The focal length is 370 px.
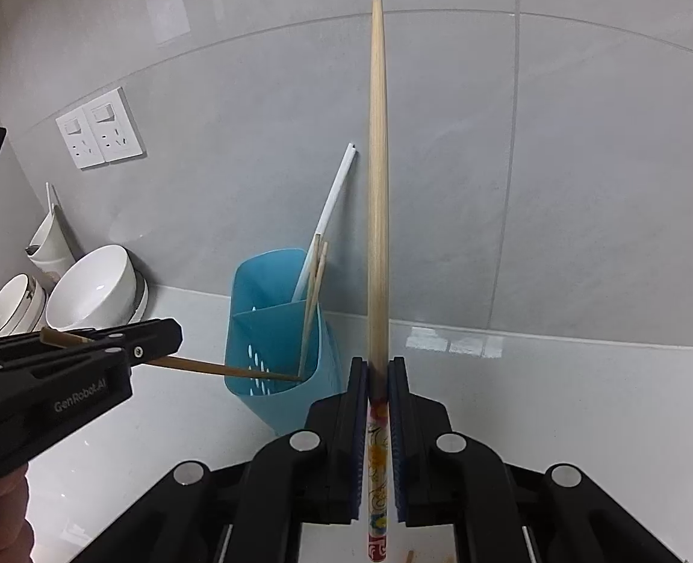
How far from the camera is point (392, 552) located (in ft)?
0.86

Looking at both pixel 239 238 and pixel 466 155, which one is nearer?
pixel 466 155

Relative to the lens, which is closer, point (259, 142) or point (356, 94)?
point (356, 94)

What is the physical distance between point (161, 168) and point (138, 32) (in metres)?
0.16

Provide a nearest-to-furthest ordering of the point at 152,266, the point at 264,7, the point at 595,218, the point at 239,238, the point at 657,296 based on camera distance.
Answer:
the point at 264,7 < the point at 595,218 < the point at 657,296 < the point at 239,238 < the point at 152,266

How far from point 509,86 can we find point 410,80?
7.1cm

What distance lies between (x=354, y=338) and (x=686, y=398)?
41.5 centimetres

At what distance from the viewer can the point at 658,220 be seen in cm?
23.2

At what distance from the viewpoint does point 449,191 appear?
29.3cm

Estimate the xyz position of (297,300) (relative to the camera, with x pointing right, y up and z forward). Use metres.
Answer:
(-0.047, -0.018, 0.350)

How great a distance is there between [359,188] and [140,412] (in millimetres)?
386

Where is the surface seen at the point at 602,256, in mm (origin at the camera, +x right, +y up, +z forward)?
(234, 23, 281)

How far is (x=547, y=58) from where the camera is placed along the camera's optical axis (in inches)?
7.37

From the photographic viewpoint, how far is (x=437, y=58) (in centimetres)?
21.7

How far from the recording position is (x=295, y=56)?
9.65 inches

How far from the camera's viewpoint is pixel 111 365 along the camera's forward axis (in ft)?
0.36

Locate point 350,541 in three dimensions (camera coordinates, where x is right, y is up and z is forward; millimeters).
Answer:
(-2, -233, 274)

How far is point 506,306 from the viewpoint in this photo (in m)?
0.37

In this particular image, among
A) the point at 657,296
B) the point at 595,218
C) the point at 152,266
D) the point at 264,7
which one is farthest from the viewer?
the point at 152,266

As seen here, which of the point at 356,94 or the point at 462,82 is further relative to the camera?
the point at 356,94

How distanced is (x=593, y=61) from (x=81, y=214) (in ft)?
2.29

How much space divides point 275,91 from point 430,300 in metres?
0.26

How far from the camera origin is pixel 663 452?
24.6cm
